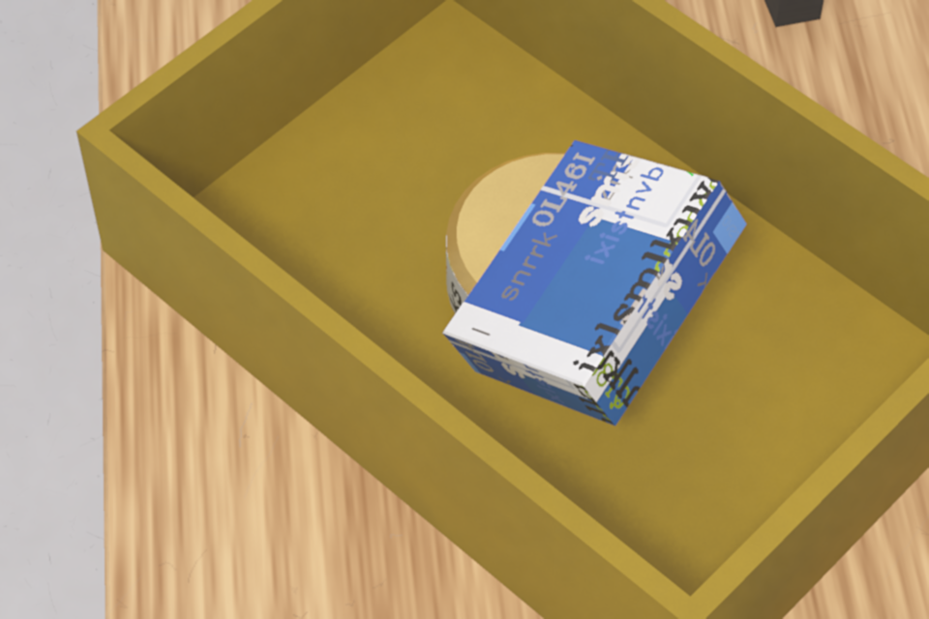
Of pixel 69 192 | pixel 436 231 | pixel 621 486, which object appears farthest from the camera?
pixel 69 192

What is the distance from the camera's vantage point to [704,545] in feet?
2.71

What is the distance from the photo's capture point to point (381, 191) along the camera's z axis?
36.21 inches

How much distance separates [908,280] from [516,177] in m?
0.15

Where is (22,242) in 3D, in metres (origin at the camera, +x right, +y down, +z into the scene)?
(-0.339, -0.052, 1.745)

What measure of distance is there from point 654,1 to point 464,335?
0.540 ft

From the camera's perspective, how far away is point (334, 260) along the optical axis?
900mm

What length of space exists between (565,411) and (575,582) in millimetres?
103

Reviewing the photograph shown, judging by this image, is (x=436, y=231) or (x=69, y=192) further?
(x=69, y=192)

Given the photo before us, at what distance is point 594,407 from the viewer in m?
0.79

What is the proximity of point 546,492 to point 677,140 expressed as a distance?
21.8cm

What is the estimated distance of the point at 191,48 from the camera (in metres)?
0.87

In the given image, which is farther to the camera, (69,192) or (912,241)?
(69,192)

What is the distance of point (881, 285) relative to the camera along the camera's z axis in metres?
0.88

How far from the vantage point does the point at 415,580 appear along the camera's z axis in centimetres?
82.2

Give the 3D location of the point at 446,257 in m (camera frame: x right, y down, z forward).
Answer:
(-0.007, -0.020, 0.869)

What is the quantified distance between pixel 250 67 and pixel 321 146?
5.5cm

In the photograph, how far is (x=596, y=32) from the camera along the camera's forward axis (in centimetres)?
91.4

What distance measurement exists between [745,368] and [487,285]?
11.6cm

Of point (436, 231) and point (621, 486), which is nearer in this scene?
point (621, 486)

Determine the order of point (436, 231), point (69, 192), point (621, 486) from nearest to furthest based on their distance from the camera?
point (621, 486)
point (436, 231)
point (69, 192)

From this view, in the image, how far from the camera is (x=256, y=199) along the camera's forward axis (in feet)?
3.01

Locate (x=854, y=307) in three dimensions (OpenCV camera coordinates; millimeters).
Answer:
(152, -1, 887)
